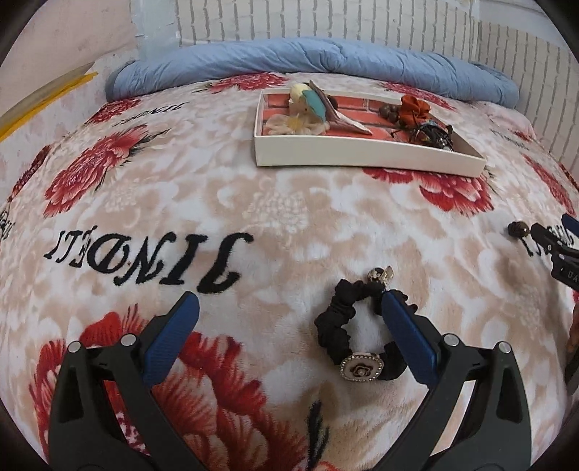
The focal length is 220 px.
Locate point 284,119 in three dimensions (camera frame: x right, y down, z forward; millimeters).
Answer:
(-6, -141, 259)

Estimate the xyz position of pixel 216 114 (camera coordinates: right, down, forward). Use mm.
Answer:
(-135, -215, 359)

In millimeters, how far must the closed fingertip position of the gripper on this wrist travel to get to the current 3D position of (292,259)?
33

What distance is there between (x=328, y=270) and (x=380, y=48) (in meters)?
0.993

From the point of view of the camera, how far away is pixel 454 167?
0.231m

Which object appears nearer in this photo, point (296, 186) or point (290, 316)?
point (290, 316)

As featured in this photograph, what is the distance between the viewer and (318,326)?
11.3cm

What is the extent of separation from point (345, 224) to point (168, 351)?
0.157 metres

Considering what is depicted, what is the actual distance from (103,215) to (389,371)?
29.4 cm

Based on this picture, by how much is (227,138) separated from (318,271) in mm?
226

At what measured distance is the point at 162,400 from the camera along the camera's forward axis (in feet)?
0.280

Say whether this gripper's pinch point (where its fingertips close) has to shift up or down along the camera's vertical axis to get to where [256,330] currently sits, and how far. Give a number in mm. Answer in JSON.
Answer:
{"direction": "down", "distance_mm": 25}

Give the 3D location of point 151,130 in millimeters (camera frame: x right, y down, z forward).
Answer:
(-262, -190, 336)

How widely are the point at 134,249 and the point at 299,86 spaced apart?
0.262m

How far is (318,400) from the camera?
0.310ft

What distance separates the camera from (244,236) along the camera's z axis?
0.173 m

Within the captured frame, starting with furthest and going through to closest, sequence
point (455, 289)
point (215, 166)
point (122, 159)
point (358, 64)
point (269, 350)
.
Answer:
point (358, 64)
point (122, 159)
point (215, 166)
point (455, 289)
point (269, 350)

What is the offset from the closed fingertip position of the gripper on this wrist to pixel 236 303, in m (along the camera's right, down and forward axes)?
(-0.033, 0.012, 0.004)

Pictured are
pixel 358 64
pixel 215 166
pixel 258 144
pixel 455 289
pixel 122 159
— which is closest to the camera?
pixel 455 289

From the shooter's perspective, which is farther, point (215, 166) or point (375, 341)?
point (215, 166)

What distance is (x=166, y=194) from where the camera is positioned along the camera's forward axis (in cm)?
20.7

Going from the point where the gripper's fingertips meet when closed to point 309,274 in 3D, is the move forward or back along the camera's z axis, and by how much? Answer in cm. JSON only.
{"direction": "forward", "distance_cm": 2.1}

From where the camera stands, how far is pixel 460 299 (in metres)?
0.128

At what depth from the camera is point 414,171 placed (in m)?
0.241

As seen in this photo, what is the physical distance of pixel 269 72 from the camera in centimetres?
65.7

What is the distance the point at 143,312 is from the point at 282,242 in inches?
4.61
